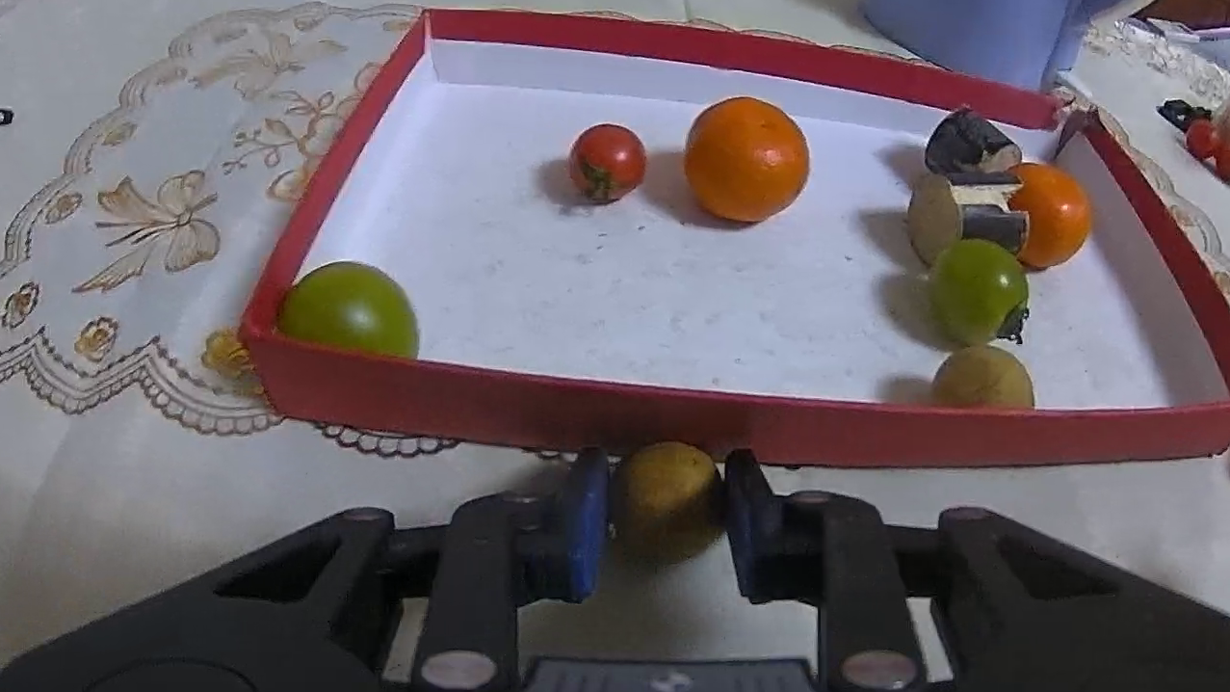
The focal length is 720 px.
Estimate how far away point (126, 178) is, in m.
0.223
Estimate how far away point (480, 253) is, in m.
0.221
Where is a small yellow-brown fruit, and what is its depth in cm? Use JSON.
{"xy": [667, 500], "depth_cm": 13.5}
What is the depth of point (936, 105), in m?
0.312
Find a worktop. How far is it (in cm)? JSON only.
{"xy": [160, 481], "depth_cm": 14.4}
